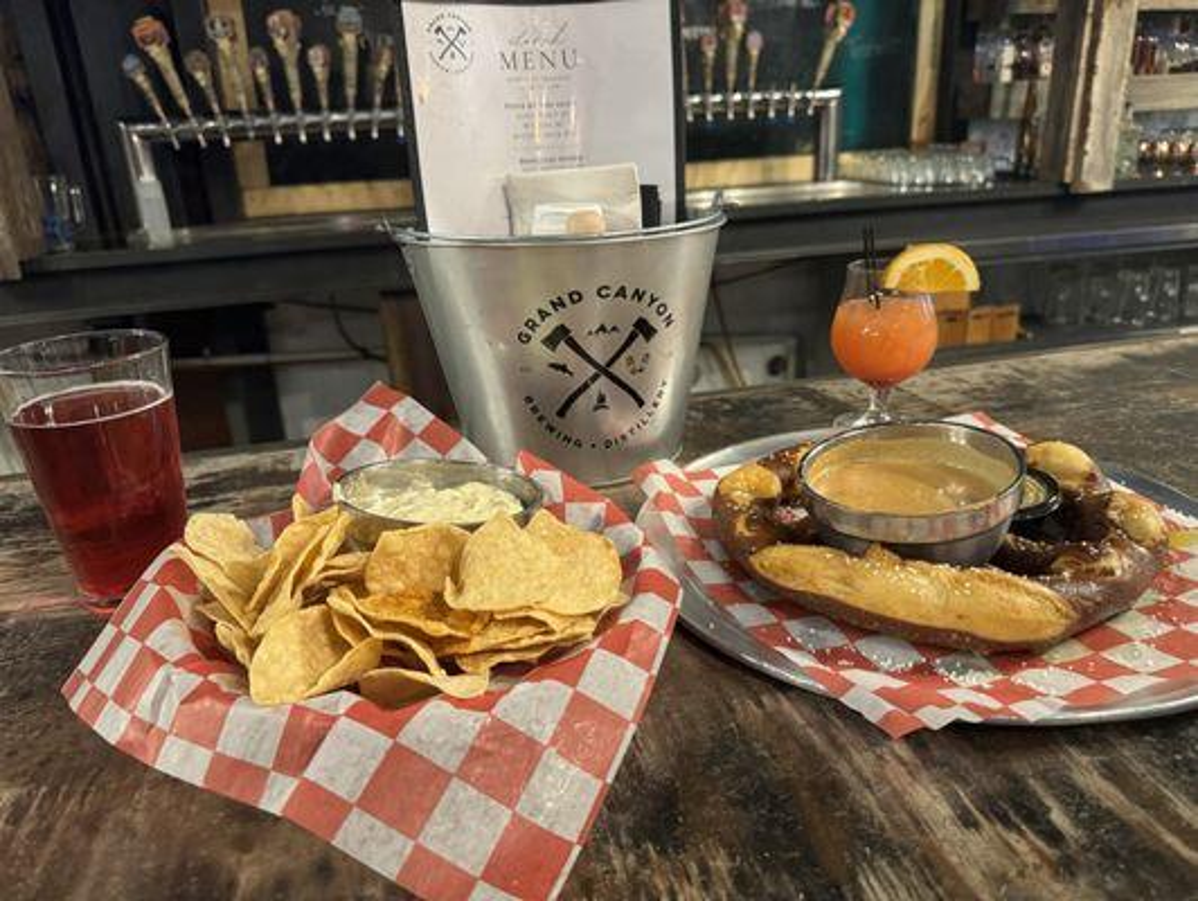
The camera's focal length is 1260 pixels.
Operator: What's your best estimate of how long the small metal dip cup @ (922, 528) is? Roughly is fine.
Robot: Maybe 109 mm.
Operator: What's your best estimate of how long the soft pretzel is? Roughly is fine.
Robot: Maybe 215 mm.
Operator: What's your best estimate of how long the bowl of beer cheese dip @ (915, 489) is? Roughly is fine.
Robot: Maybe 121 mm.
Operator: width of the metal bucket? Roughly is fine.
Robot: 169 mm, roughly.
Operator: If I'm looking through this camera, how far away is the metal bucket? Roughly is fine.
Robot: It's roughly 779 mm from the lens.
